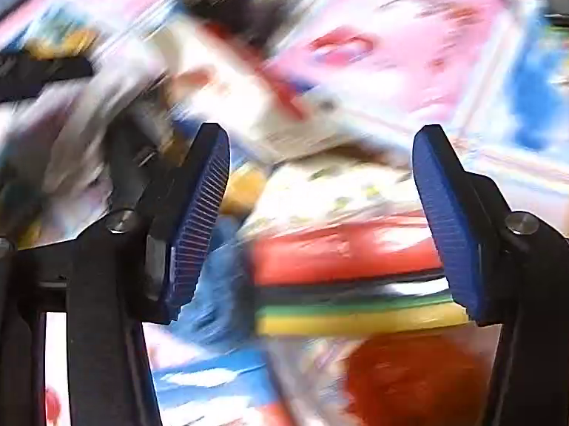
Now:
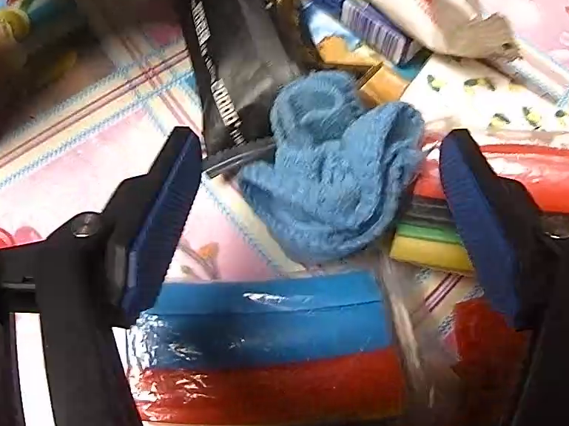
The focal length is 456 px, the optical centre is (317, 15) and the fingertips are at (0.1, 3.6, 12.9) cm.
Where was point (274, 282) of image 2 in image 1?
[181, 365]
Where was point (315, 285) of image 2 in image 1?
[210, 363]
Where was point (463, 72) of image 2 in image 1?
[309, 168]
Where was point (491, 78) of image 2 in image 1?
[335, 166]
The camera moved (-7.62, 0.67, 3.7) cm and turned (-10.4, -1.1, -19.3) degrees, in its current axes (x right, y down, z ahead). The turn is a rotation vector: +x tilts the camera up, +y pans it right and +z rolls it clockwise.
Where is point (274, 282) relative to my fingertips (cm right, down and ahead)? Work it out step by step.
In image 1: (181, 365)
Lens distortion: too large to triangulate
Depth by eye ≈ 12.3 cm
Right of the camera ≈ -1.3 cm
Down from the camera ≈ 8.2 cm
Offset = (right, down, depth) - fingertips = (-1.3, 8.2, 12.3) - (0.1, 3.6, 12.9) = (-1.4, 4.6, -0.6) cm
Between the fingers? no
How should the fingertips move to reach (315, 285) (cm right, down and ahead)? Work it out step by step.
In image 1: (210, 363)
Lens distortion: too large to triangulate
Depth by eye ≈ 12.2 cm
Right of the camera ≈ -0.1 cm
Down from the camera ≈ 8.3 cm
Offset = (right, down, depth) - fingertips = (-0.1, 8.3, 12.2) - (0.1, 3.6, 12.9) = (-0.2, 4.7, -0.7) cm
Between the fingers? no
